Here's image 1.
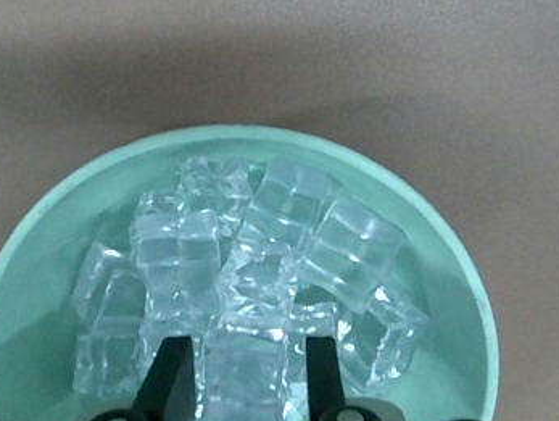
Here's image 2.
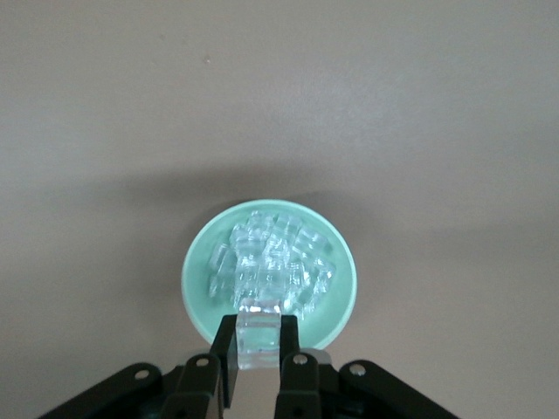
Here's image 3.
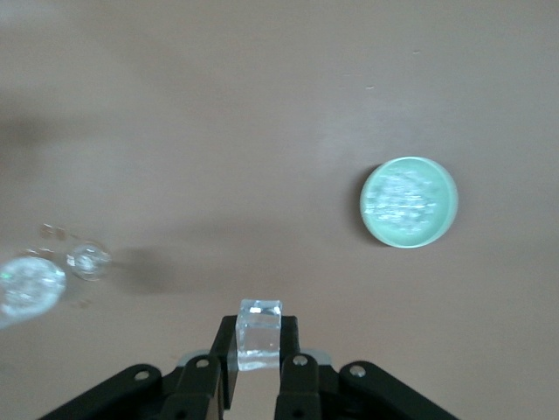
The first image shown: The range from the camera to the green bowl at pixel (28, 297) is 7 inches.
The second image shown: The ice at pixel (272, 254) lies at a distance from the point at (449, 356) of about 8 inches.
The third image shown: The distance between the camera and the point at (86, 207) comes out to 22 inches.
